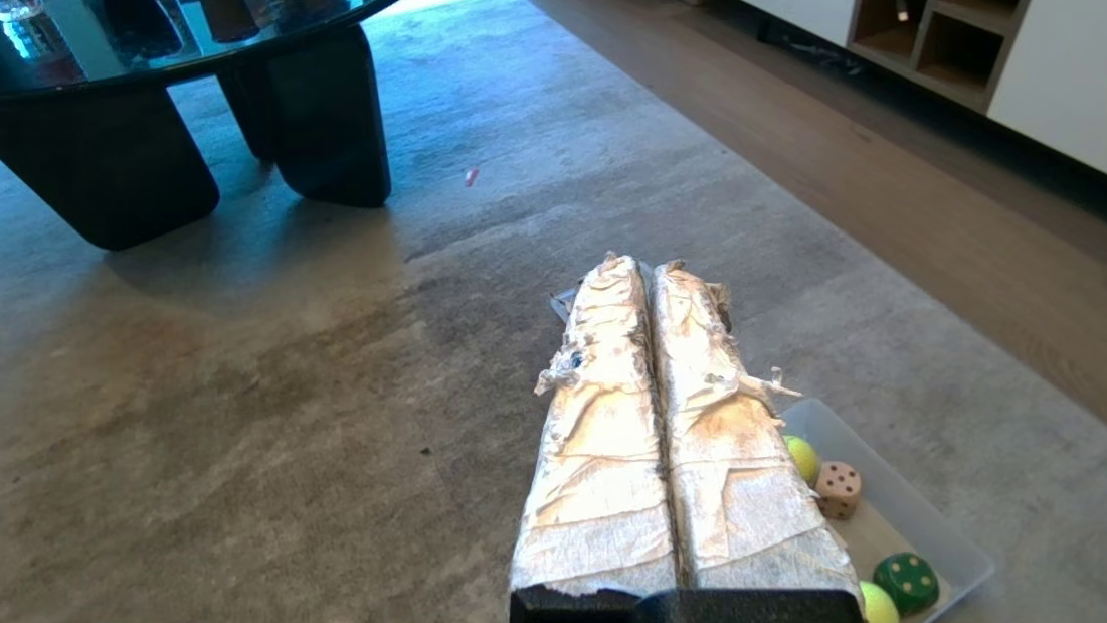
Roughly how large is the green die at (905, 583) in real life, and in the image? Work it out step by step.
True span: about 5.5 cm
Edges: (890, 596), (930, 564)
Span in the image = sqrt((930 - 890)^2 + (596 - 564)^2) = 51 px
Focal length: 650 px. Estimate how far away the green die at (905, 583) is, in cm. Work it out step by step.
Depth = focal length * true span / span in the image = 650 * 5.5 / 51 = 70.1 cm
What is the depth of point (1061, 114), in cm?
109.4
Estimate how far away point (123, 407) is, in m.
0.959
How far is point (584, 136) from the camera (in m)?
1.456
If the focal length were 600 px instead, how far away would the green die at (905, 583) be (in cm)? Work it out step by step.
Depth = focal length * true span / span in the image = 600 * 5.5 / 51 = 64.7 cm
